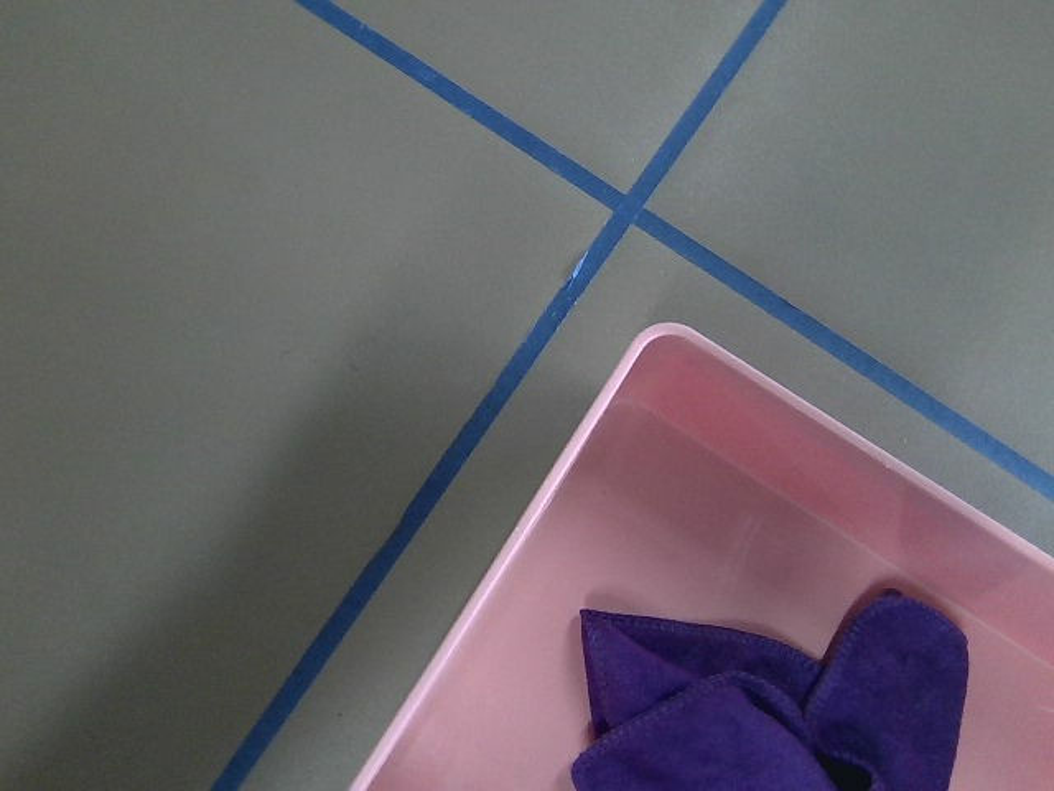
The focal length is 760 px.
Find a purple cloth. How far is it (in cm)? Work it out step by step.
Location: (700, 707)
Opposite edges: (588, 691), (964, 691)
Span in the image = 964 - 588 = 376 px
Real span ≈ 16.8 cm
Depth = focal length × real span / span in the image = 760 × 16.8 / 376 = 34.0 cm
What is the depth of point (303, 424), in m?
0.354
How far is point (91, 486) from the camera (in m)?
0.346
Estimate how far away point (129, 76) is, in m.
0.373
